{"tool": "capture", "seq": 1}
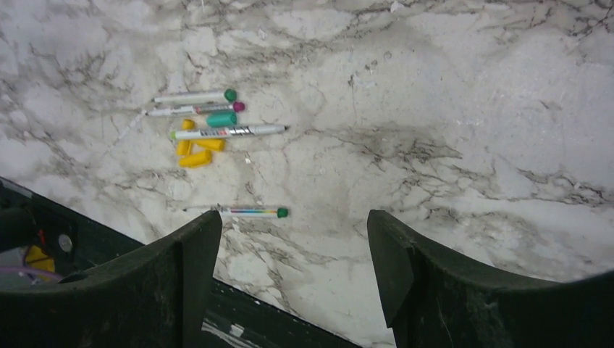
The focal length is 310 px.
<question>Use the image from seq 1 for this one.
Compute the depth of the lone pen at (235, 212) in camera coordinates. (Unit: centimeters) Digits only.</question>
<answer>33.2</answer>
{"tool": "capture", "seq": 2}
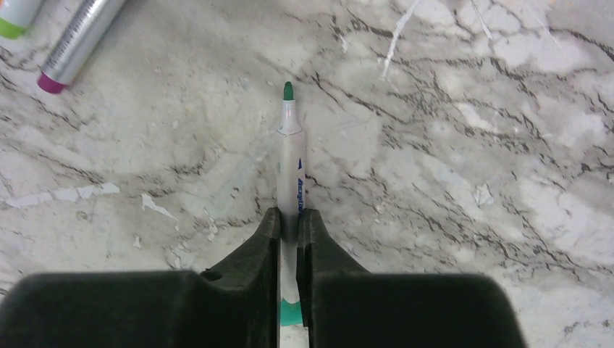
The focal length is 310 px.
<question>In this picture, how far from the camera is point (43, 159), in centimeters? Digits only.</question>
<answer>14.9</answer>
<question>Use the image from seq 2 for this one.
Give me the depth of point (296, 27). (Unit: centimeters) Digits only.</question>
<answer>12.2</answer>
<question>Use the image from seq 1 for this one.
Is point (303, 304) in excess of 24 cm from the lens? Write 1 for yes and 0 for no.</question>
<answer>1</answer>
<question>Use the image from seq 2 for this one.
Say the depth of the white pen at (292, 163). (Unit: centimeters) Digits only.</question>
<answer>13.8</answer>
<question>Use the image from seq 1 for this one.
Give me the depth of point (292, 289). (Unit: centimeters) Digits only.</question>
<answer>33.2</answer>
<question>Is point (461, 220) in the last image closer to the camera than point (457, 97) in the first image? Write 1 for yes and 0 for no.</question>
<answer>1</answer>
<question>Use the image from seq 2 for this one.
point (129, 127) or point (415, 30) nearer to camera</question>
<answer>point (415, 30)</answer>
